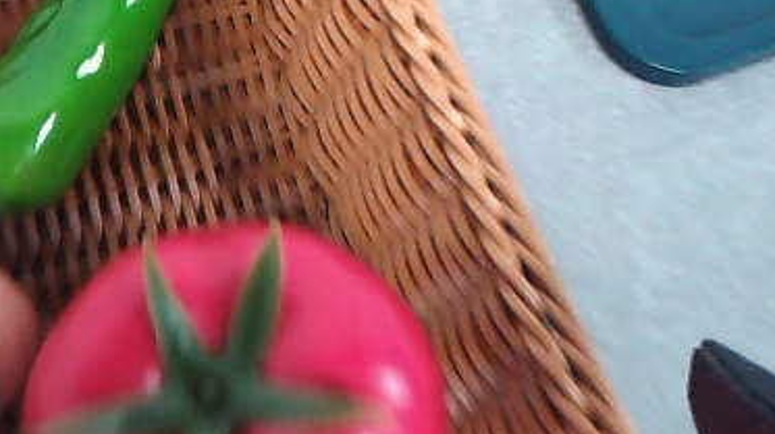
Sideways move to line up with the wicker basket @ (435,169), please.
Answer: right 0.019 meters
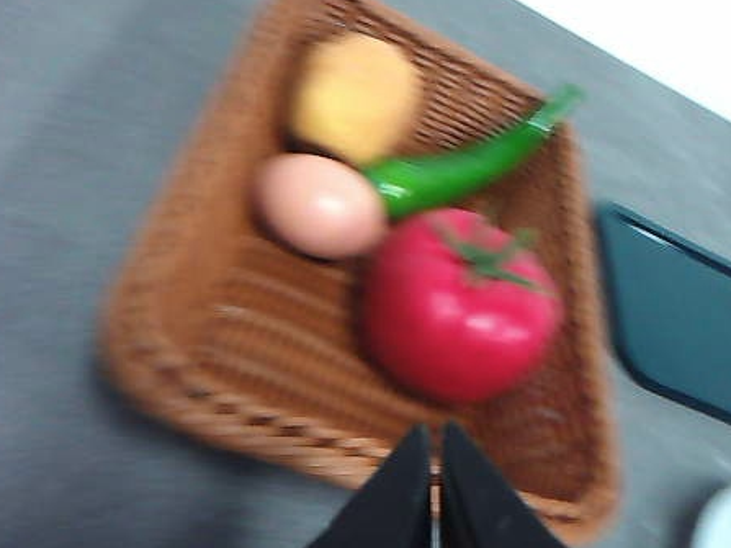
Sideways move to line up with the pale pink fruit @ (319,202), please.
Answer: left 0.052 meters
